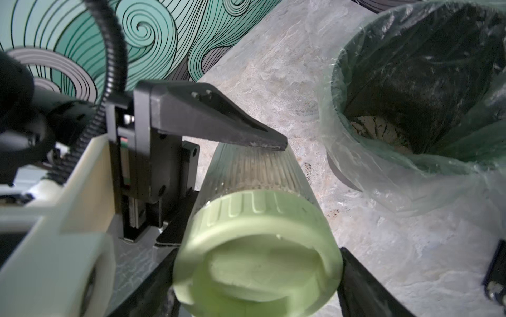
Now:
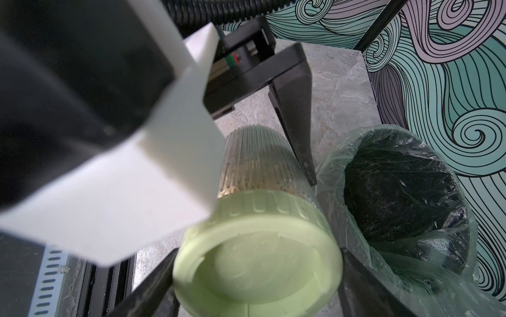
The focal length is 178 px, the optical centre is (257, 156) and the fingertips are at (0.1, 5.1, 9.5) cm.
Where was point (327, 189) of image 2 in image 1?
[334, 140]
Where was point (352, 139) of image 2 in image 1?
[329, 75]
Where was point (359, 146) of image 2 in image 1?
[343, 73]
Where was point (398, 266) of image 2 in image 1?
[478, 146]
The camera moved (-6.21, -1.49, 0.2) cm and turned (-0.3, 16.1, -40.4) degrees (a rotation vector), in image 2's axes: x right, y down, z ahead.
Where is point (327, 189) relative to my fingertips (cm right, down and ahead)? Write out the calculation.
Same point in image 1: (334, 140)
Lens distortion: small
Corrected for the turn = (334, 140) rotated by (0.3, -16.1, 40.4) degrees = (276, 174)
Shift in x = 276 - 327 = -51 px
Pixels from centre = 276 - 257 = 19 px
Depth = (focal length * move right - pixels from centre * move ahead) / shift = (178 * (-6.21) - 19 * 0.2) / (-51) = (-1105.38 - 3.8) / (-51) = -1109.18 / (-51) = 21.7 cm
Right of the camera ≈ 8.5 cm
Down from the camera ≈ 3.8 cm
Offset = (right, down, depth) - fingertips = (8.5, 3.8, 21.7) - (0.1, 5.1, 9.5) = (8.4, -1.3, 12.2) cm
Between the fingers? no
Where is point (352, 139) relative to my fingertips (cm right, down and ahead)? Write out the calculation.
Same point in image 1: (329, 75)
Lens distortion: small, but non-square pixels can throw off triangulation
Depth ≈ 24.7 cm
Right of the camera ≈ 13.2 cm
Down from the camera ≈ -2.2 cm
Offset = (right, down, depth) - fingertips = (13.2, -2.2, 24.7) - (0.1, 5.1, 9.5) = (13.1, -7.3, 15.2) cm
Between the fingers? no
